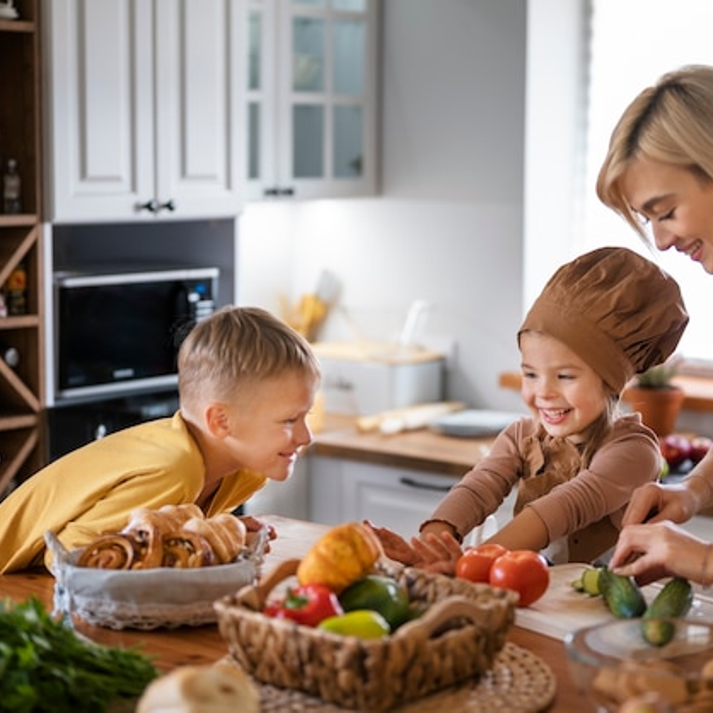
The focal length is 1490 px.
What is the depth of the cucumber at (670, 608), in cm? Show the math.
Edge pixels: (685, 579), (648, 643)
Actual size: about 9.1 cm
Size in the image = sqrt((685 - 648)^2 + (643 - 579)^2) = 74 px
Depth = focal length * actual size / size in the image = 1490 * 9.1 / 74 = 183.2 cm
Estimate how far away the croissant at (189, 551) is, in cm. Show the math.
Edge pixels: (163, 552), (212, 552)
Actual size: about 6.1 cm
Size in the image = 212 - 163 = 49 px
Depth = focal length * actual size / size in the image = 1490 * 6.1 / 49 = 185.5 cm
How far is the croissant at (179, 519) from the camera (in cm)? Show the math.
Edge pixels: (164, 530), (203, 513)
Actual size: about 5.4 cm
Size in the image = sqrt((203 - 164)^2 + (530 - 513)^2) = 43 px
Depth = focal length * actual size / size in the image = 1490 * 5.4 / 43 = 187.1 cm
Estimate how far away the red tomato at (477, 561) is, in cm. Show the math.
Edge pixels: (454, 575), (506, 550)
Actual size: about 7.5 cm
Size in the image = sqrt((506 - 454)^2 + (575 - 550)^2) = 58 px
Depth = focal length * actual size / size in the image = 1490 * 7.5 / 58 = 192.7 cm
